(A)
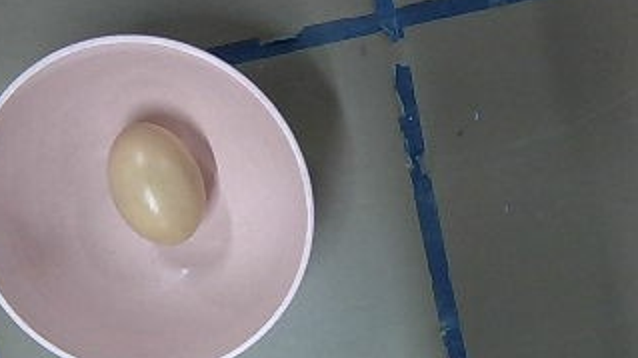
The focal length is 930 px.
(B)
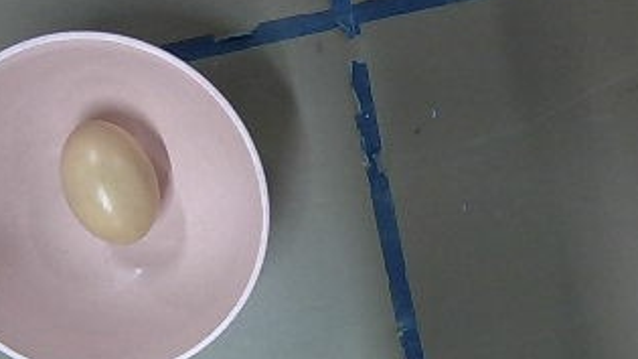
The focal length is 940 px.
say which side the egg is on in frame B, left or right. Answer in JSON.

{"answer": "left"}

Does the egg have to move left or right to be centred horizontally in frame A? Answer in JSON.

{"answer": "right"}

